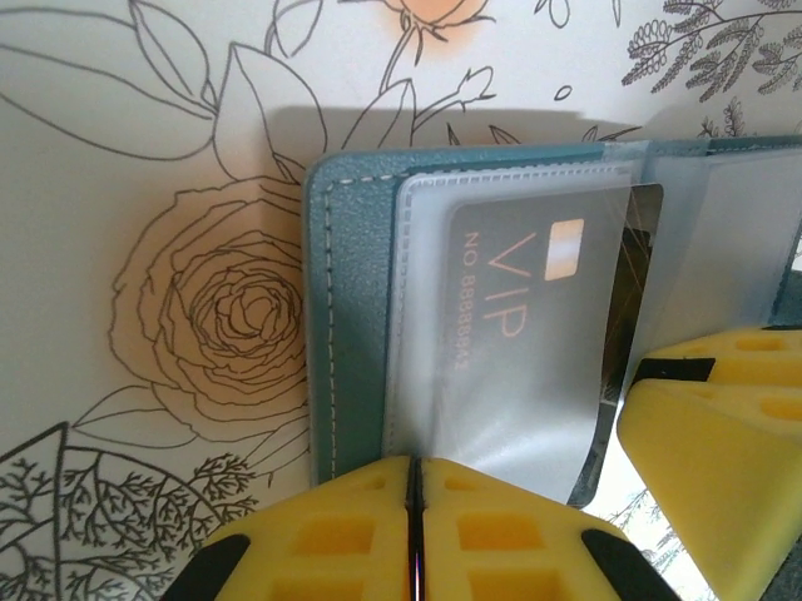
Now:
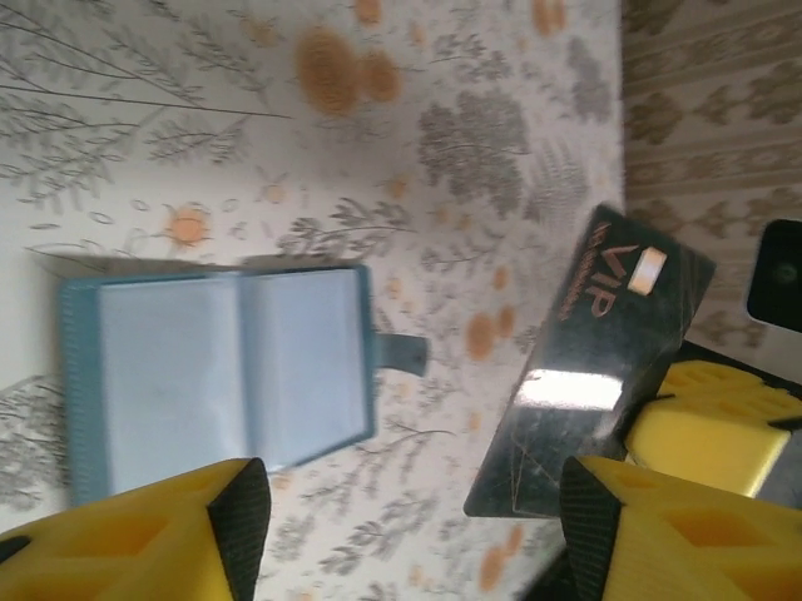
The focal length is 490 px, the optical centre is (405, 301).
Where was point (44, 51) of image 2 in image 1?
out of view
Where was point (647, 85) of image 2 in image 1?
out of view
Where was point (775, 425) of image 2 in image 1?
out of view
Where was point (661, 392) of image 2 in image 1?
moved
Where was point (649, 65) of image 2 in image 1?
out of view
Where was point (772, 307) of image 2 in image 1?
moved
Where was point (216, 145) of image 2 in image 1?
out of view
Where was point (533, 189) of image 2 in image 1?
out of view
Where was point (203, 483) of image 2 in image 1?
on the gripper
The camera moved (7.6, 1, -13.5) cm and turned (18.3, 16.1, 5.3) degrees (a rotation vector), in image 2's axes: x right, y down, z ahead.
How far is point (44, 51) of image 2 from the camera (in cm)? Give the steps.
Same point in image 1: out of view, so can't triangulate
Depth: about 17.2 cm
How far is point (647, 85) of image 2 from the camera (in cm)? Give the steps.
Same point in image 1: out of view, so can't triangulate
Depth: about 65.1 cm
